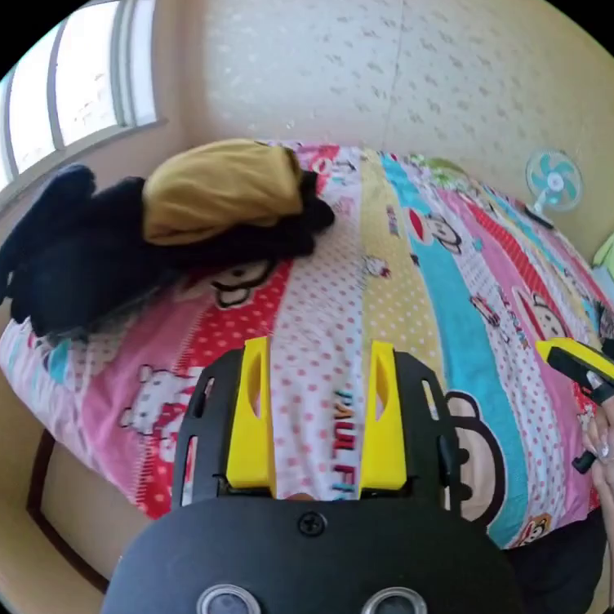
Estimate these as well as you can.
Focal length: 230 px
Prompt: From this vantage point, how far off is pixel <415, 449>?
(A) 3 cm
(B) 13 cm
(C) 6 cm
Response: (C)

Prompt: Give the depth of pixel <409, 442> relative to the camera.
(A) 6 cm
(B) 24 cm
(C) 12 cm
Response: (A)

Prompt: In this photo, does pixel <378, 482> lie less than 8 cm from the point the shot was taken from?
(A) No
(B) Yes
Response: (B)

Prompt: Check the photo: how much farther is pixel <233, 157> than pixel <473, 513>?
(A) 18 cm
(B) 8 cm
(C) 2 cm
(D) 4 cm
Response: (A)

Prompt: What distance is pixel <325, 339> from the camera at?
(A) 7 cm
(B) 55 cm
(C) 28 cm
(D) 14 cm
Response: (C)

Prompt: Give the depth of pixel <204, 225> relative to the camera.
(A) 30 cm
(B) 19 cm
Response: (A)

